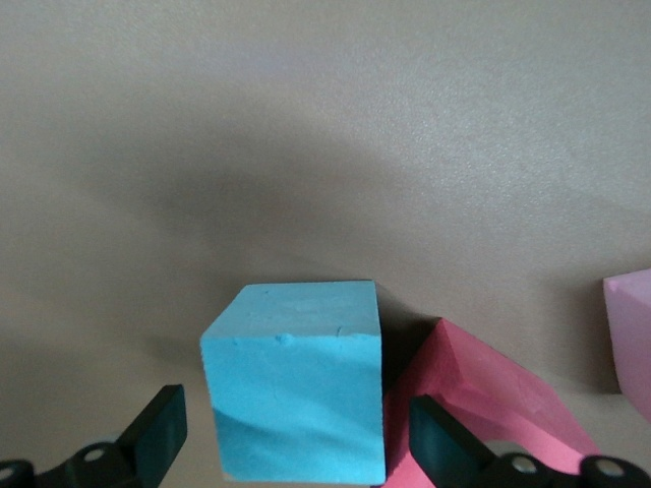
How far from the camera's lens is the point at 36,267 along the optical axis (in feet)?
0.637

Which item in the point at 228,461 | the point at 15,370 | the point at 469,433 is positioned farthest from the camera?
the point at 15,370

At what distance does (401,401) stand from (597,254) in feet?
0.347

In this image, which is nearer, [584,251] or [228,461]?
[228,461]

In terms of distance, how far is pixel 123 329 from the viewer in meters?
0.197

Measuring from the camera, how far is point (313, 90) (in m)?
0.165

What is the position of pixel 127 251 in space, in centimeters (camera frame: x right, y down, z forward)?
(-9.6, 0.3, 18.8)

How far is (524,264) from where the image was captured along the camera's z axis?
173mm

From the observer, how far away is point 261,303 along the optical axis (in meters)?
0.157

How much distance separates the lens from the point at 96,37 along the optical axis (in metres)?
0.168

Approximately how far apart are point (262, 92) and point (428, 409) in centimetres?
13.9

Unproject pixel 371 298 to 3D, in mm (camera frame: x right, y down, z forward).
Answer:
(17, 21, 157)

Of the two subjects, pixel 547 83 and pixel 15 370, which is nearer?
pixel 547 83

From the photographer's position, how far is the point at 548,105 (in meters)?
0.158

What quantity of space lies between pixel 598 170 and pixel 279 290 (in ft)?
0.471

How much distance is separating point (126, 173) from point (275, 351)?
4.50 inches

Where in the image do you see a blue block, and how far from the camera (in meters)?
(295, 392), 0.129 meters

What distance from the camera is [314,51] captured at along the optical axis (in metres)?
0.162
